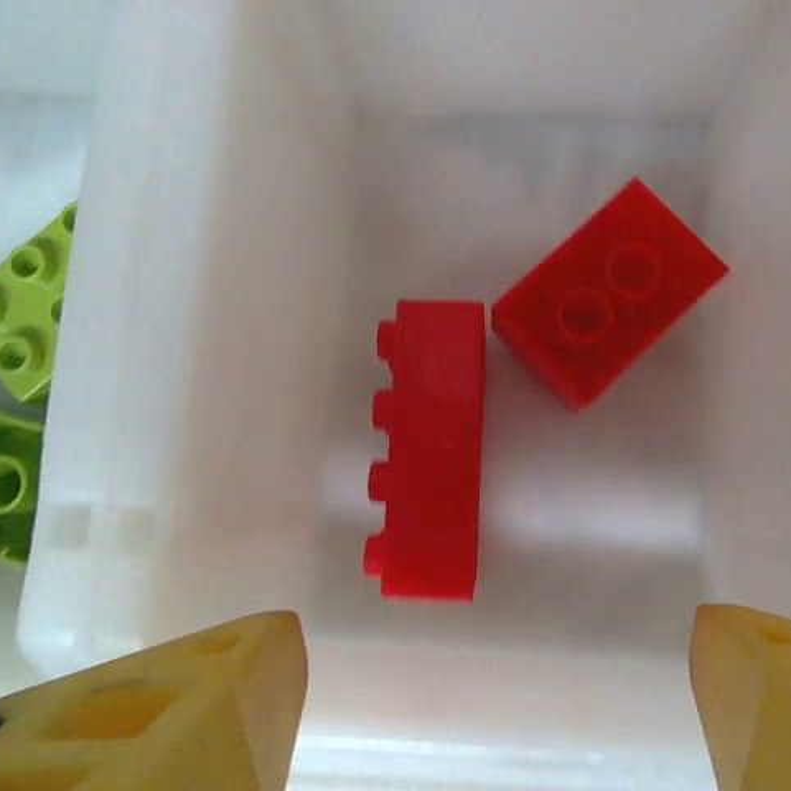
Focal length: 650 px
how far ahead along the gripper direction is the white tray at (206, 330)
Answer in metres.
0.024m
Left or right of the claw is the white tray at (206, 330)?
left
